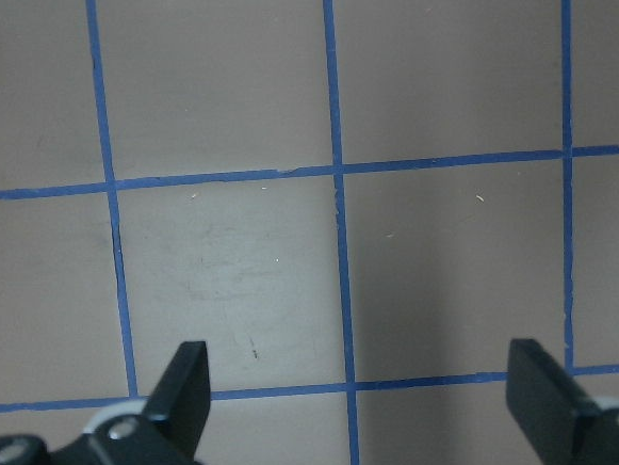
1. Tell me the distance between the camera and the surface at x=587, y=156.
Approximately 51.3 centimetres.
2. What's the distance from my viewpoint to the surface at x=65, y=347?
The surface at x=65, y=347 sits about 55.4 centimetres away.
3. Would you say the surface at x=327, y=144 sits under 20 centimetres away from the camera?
No.
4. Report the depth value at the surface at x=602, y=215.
About 52.0 centimetres.
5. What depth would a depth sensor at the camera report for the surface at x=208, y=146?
The surface at x=208, y=146 sits about 52.4 centimetres away.
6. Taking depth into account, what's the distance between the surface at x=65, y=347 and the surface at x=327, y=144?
Somewhere around 36.1 centimetres.
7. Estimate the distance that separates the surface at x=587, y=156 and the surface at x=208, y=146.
Somewhere around 39.7 centimetres.
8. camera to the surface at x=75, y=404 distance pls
It's 56.1 centimetres away.
